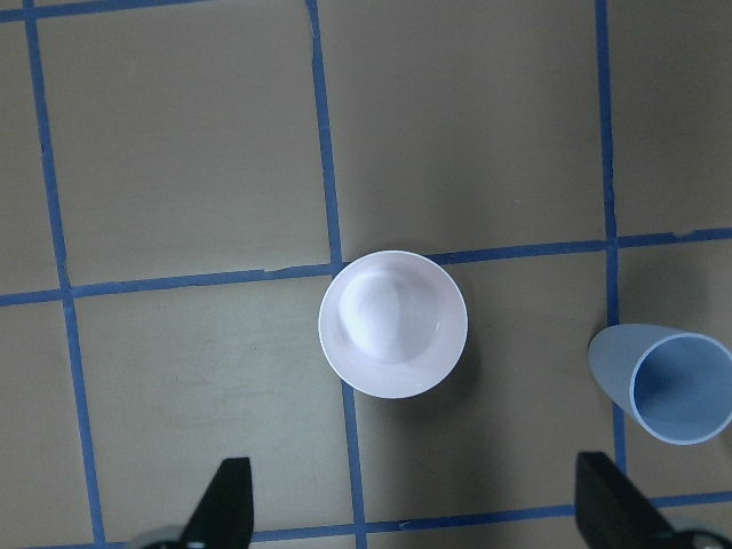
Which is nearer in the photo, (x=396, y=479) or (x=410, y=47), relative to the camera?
(x=410, y=47)

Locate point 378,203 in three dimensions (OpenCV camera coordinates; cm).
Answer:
(0.2, -6.1, 46.6)

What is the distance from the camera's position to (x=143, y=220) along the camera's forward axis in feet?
1.531

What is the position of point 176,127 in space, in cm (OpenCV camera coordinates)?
(-17.0, -12.5, 45.8)

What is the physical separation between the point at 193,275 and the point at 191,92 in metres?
0.157

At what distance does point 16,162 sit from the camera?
1.513 ft

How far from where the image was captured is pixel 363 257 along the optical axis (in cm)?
43.2

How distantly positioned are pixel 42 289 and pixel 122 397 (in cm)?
11.8

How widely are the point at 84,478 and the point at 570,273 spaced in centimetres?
47.7

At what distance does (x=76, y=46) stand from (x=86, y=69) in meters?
0.020

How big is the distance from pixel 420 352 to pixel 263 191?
7.68 inches

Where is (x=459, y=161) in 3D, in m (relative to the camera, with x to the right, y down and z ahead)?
(0.072, -0.096, 0.462)

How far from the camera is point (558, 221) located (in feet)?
1.536

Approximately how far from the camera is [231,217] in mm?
467

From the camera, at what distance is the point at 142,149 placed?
1.510ft

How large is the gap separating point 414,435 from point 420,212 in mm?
201

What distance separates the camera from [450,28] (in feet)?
1.475

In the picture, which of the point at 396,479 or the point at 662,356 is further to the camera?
the point at 396,479

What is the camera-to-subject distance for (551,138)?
46.0cm

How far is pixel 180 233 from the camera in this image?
0.468 metres
